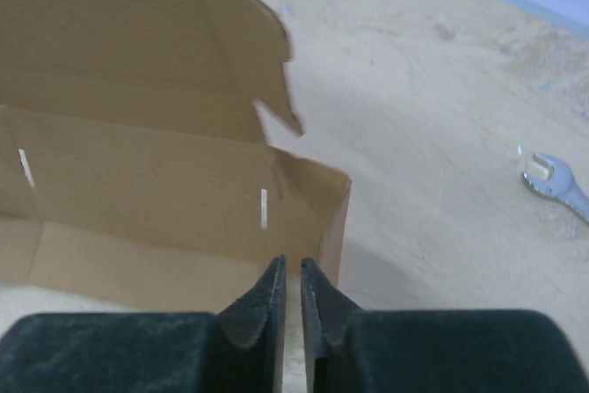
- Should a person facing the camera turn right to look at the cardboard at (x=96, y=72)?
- Yes.
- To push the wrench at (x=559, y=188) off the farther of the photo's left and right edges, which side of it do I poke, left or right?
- Right.
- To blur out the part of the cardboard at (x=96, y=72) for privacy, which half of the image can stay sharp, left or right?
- Right.
